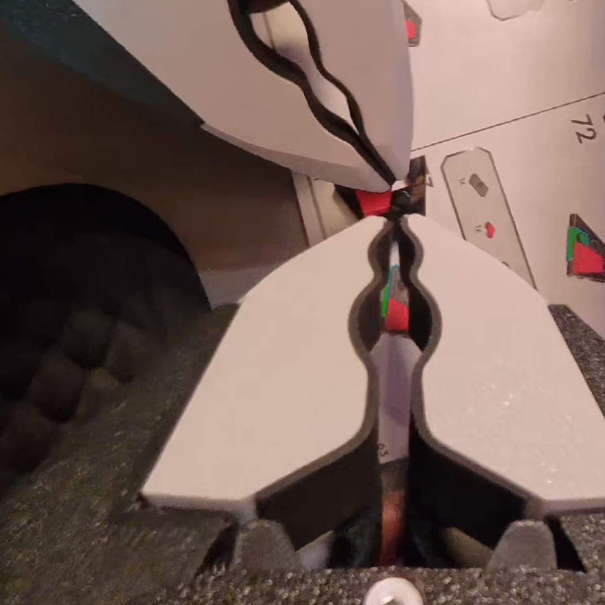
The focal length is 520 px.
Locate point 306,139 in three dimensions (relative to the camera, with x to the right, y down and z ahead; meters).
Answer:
(0.003, -0.044, 0.135)

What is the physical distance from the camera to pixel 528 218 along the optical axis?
15.4cm

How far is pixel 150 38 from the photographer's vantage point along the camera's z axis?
12.0 cm

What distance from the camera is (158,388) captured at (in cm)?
8.5

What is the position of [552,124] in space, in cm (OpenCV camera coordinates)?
(8.3, -5.9, 15.4)

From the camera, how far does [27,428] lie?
169mm

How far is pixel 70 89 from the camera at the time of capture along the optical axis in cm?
19.9

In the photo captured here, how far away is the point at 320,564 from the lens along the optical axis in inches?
6.37

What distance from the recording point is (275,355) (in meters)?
0.088

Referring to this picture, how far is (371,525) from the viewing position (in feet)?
0.518

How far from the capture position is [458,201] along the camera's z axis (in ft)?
0.525
